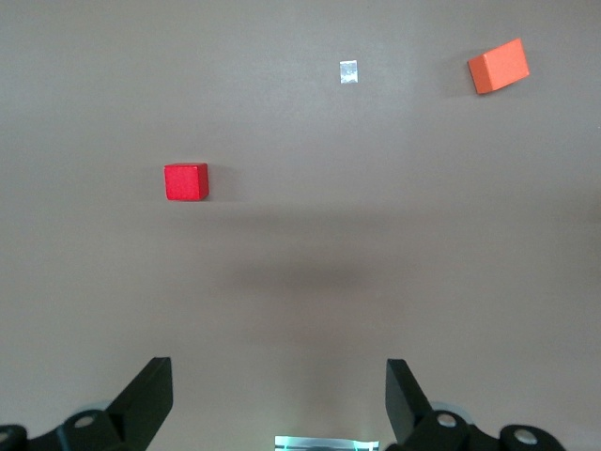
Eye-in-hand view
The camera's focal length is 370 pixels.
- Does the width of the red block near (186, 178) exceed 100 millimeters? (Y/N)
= N
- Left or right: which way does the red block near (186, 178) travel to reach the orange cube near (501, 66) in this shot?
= right
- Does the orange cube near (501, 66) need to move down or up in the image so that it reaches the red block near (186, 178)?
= down
